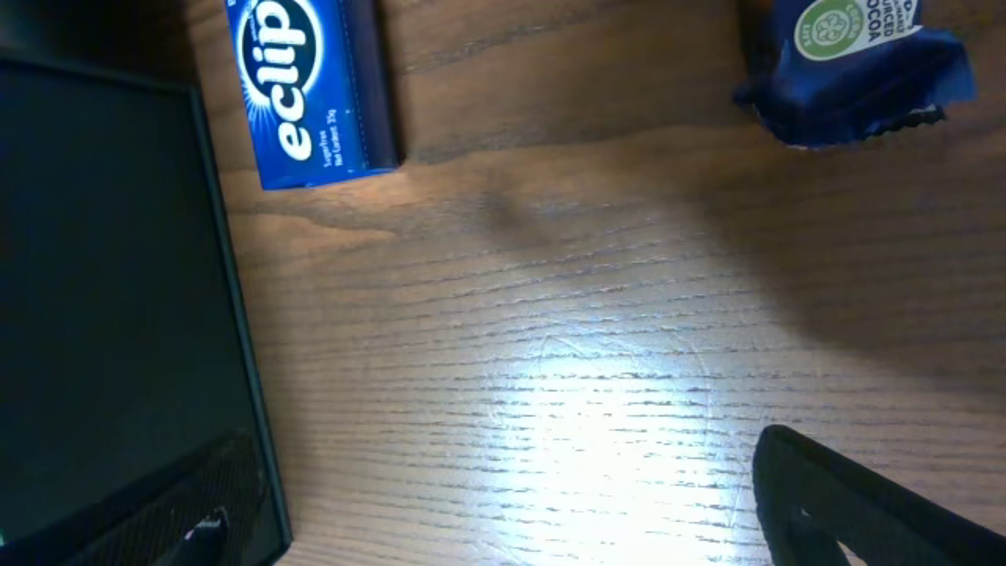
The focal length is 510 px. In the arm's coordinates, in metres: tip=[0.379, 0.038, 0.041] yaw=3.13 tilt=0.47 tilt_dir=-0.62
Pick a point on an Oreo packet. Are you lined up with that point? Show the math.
Oreo packet: pixel (857, 73)
Going straight down, the gripper lands at: (571, 375)
Offset right in the picture ≈ 0.056 m
Offset up in the picture ≈ 0.073 m
Picture right, in the arm's axes = (cos(yaw), sin(yaw)) = (cos(3.13), sin(3.13)) = (-1.000, 0.012)
Picture up, in the arm's axes = (-sin(yaw), cos(yaw)) = (-0.012, -1.000)
Move = offset right × picture right + offset up × picture up = 0.056 × (-1.000, 0.012) + 0.073 × (-0.012, -1.000) = (-0.057, -0.072) m
Goal = tip + move = (0.379, 0.038) + (-0.057, -0.072) = (0.322, -0.034) m
Distance to move = √((-0.057)² + (-0.072)²) = 0.092 m
Lined up (within 0.02 m)? 0.092 ≥ 0.02, so no
